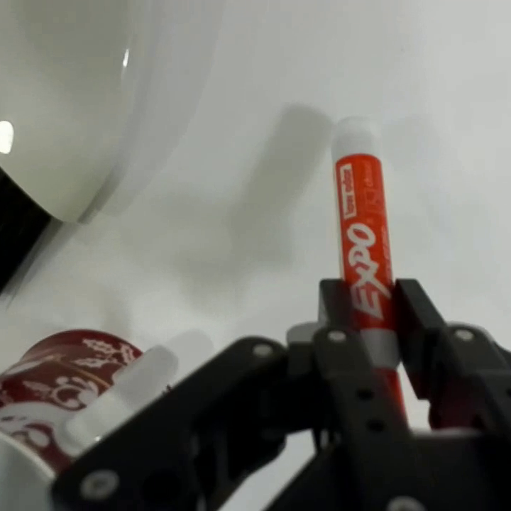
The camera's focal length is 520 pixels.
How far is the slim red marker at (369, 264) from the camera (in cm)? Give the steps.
Actual size ≈ 1.6 cm
Opposite edges: (341, 267), (390, 262)
Apparent size = √((390 - 341)² + (267 - 262)²) = 49 px
Distance = focal length × actual size / apparent size = 520 × 1.6 / 49 = 17.0 cm
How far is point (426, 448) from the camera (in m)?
0.091
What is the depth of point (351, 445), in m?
0.083
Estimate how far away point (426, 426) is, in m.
0.234
